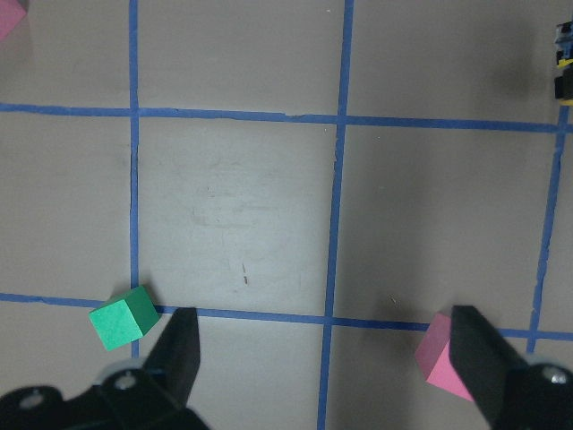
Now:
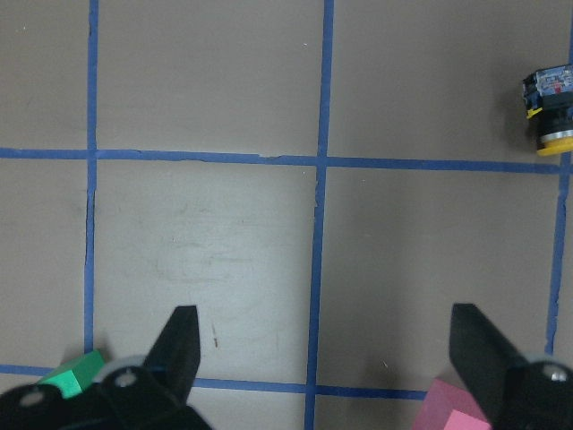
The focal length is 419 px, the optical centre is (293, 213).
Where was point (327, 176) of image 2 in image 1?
[346, 133]
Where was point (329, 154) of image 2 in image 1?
[348, 113]
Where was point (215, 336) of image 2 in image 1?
[245, 274]
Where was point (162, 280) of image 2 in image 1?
[198, 225]
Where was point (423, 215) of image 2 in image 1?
[432, 169]
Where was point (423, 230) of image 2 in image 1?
[431, 183]
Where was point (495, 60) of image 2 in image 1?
[503, 26]
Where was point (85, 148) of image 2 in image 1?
[128, 106]
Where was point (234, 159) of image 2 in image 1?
[262, 117]
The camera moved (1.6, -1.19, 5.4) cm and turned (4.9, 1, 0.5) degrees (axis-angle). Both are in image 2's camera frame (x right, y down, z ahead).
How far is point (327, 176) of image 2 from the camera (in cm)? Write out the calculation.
Match in image 1: (346, 133)
Lens distortion: small
Without the rotation = (346, 133) rotated by (-4.9, -1, -0.5) degrees = (337, 169)
Parallax in x = 337 - 327 = 10 px
Pixels from centre = 337 - 293 = 44 px
Depth = (focal length * move right - pixels from centre * move ahead) / parallax = (419 * 1.6 - 44 * 5.4) / 10 = (670.4 - 237.6) / 10 = 432.8 / 10 = 43.3 cm
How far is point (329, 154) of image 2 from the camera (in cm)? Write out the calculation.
Match in image 1: (348, 113)
Lens distortion: small
Without the rotation = (348, 113) rotated by (-4.9, -1, -0.5) degrees = (339, 150)
Parallax in x = 339 - 329 = 10 px
Pixels from centre = 339 - 293 = 46 px
Depth = (focal length * move right - pixels from centre * move ahead) / parallax = (419 * 1.6 - 46 * 5.4) / 10 = (670.4 - 248.4) / 10 = 422 / 10 = 42.2 cm
